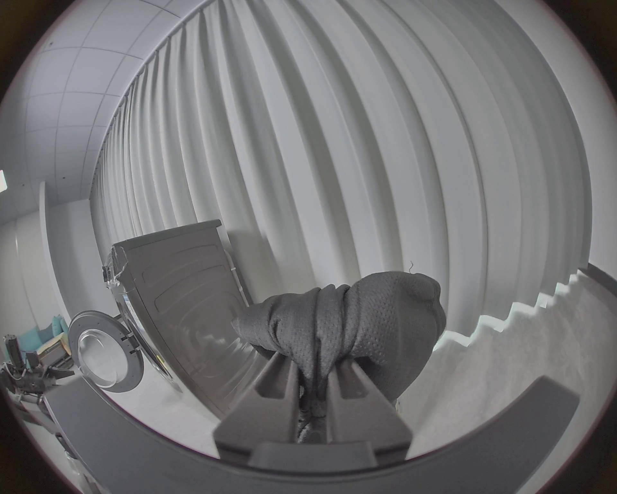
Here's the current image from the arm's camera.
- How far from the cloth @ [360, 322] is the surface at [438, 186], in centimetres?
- 68.6 cm.
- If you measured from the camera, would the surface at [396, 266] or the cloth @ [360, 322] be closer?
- The cloth @ [360, 322].
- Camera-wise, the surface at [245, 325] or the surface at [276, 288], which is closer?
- The surface at [245, 325].
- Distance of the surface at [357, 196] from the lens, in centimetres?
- 59.0 cm.
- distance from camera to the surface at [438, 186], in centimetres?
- 50.6 cm.
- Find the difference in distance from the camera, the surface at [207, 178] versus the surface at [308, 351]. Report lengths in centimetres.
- 72.3 cm.
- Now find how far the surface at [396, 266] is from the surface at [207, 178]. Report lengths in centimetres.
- 102.8 cm.
